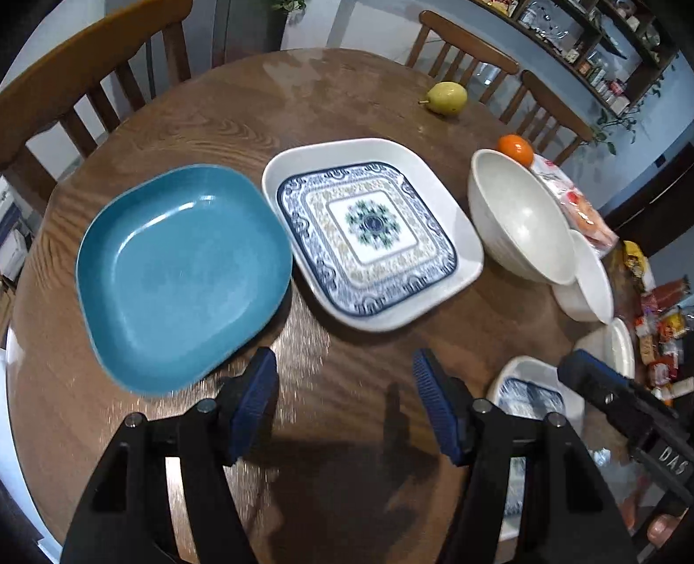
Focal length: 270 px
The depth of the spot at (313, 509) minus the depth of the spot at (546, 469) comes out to 65 mm.
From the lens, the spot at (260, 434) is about 126 mm away.
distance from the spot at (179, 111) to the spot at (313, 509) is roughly 367 mm
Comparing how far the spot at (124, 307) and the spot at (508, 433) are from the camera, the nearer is the spot at (508, 433).
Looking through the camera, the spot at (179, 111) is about 207 mm away.
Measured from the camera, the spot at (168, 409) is 115 mm away.
